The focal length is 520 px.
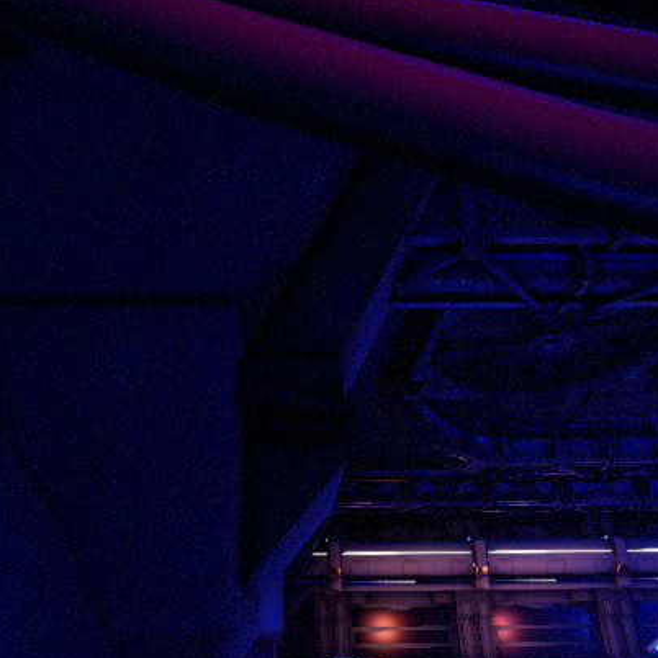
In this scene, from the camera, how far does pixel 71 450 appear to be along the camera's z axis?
2.56 m

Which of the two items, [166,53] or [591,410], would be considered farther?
[591,410]

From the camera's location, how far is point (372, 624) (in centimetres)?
1729

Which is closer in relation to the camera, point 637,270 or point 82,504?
point 82,504

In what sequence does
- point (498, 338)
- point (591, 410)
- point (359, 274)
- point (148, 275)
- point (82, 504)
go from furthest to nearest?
point (591, 410), point (498, 338), point (359, 274), point (148, 275), point (82, 504)

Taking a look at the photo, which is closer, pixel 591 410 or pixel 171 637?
pixel 171 637

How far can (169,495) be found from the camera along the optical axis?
8.12ft

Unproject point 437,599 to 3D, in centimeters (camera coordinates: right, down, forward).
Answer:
(385, 965, 1763)

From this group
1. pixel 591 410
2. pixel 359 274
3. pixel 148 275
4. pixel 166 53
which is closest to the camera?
pixel 166 53

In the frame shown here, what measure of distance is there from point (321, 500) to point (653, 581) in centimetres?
1984

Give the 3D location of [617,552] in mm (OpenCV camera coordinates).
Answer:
(10024, 7846, 17885)

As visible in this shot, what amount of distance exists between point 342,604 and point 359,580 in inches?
39.8

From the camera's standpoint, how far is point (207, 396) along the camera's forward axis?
277 cm

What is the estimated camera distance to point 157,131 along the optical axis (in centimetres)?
379

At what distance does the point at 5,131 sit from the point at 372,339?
3.48 meters

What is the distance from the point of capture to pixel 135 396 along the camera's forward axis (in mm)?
2741

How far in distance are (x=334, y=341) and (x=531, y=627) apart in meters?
18.7

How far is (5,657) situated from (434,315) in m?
9.12

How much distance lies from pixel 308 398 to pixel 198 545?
1117 millimetres

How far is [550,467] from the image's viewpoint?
12.4 m

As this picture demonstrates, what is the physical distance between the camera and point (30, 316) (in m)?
2.96

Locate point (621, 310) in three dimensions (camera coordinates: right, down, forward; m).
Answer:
(5.56, -0.27, 10.54)

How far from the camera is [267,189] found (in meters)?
3.57
